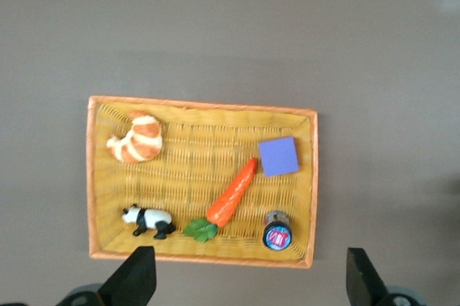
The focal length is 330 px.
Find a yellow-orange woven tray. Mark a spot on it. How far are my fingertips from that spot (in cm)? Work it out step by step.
Where the fingertips would meet: pixel (250, 267), depth ≈ 16.4 cm
Yellow-orange woven tray: pixel (210, 140), depth ≈ 62.1 cm
Forward = object depth - fingertip depth = 62.1 - 16.4 = 45.7 cm
Right of the fingertips ≈ -10.6 cm
Down from the fingertips ≈ -7.0 cm
Distance = √(forward² + right² + down²) = √(45.7² + (-10.6)² + (-7.0)²) = 47.4 cm
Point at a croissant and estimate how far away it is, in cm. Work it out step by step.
Position in the image: (140, 145)
Edge pixels: (120, 161), (156, 119)
Span in the image = √((156 - 120)² + (161 - 119)²) = 55 px
Real span ≈ 9.7 cm
Distance from the camera = focal length · real span / span in the image = 330 · 9.7 / 55 = 58.2 cm
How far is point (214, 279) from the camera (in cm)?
63.7
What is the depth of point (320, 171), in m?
0.636
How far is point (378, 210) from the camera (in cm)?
64.5
